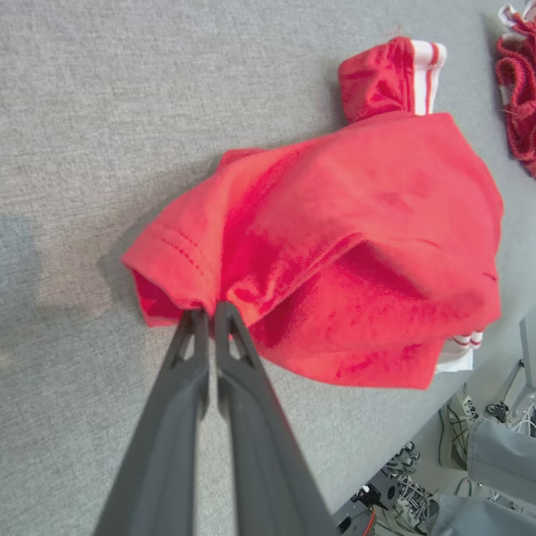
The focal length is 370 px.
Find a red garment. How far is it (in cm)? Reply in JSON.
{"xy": [334, 231], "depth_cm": 12.0}
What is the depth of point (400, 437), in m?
0.30
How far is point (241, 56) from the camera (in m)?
0.18
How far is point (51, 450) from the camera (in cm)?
14.2
